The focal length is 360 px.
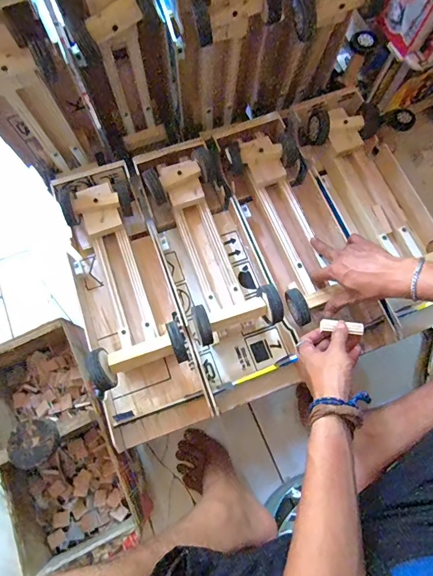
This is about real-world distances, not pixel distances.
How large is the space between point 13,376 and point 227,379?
1.232ft

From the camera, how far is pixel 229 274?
61.1cm

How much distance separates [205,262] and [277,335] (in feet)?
0.597

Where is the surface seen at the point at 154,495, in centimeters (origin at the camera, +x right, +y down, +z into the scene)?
(-11.5, 38.7, 66.3)

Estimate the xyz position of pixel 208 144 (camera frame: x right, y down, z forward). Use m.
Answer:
(-0.014, -0.265, 0.656)

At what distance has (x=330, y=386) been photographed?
41.9cm

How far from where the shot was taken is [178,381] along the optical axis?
59.8cm

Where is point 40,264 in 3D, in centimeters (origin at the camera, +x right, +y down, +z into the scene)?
(-39.3, -5.3, 79.5)

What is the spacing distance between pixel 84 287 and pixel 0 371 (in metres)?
0.202

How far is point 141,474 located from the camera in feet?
2.073

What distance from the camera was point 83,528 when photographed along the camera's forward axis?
1.833ft

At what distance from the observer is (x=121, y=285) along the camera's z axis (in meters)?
0.622

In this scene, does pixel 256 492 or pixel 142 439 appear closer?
pixel 142 439

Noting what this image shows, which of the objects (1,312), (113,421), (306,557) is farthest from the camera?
(1,312)

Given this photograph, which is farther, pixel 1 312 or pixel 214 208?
pixel 1 312

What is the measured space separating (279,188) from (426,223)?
0.901 ft

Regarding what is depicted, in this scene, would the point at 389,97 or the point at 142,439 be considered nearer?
the point at 142,439

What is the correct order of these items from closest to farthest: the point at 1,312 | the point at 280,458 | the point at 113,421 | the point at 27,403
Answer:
the point at 113,421 < the point at 27,403 < the point at 280,458 < the point at 1,312

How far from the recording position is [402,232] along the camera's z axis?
2.068 feet

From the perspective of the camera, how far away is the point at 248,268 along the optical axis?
651 mm

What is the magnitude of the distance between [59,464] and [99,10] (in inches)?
26.18

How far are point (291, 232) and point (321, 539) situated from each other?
1.575ft

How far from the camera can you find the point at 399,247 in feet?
2.079
